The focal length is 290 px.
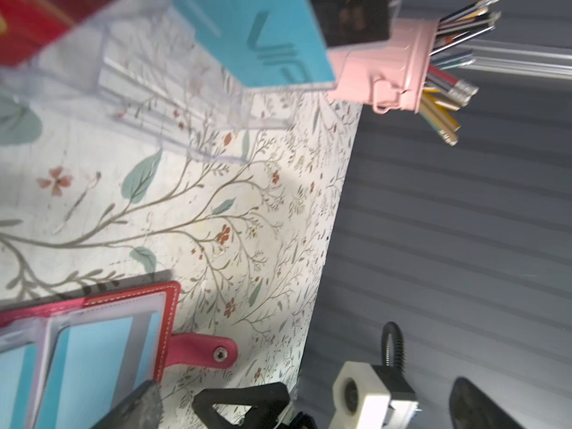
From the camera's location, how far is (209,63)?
17.9 cm

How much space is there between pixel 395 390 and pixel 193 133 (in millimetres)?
199

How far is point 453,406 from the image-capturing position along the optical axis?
86 mm

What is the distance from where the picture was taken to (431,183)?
0.609 m

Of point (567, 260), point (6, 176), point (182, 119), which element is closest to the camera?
point (6, 176)

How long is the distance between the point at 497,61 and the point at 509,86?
0.054 m

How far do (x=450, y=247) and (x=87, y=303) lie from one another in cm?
62.9

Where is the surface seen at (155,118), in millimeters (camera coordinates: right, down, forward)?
(-65, -44, 153)

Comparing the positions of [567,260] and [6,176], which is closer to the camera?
[6,176]

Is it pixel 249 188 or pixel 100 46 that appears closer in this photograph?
pixel 100 46

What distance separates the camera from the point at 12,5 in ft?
0.244

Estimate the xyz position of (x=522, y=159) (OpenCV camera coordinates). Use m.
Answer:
(0.471, -0.102, 0.554)

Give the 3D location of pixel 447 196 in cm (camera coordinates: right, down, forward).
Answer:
(34.2, -3.5, 59.7)

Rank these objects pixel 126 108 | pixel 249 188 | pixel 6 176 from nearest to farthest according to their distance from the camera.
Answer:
pixel 6 176 < pixel 126 108 < pixel 249 188

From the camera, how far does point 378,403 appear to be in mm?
176

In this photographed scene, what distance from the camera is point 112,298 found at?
0.145m

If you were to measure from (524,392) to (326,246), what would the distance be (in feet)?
1.540

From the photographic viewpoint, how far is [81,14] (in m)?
0.080

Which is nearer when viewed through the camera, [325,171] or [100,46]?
[100,46]

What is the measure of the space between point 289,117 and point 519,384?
0.650 m

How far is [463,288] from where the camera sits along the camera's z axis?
22.62 inches

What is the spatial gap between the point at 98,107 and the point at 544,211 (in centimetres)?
70.9

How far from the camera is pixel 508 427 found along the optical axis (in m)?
0.065
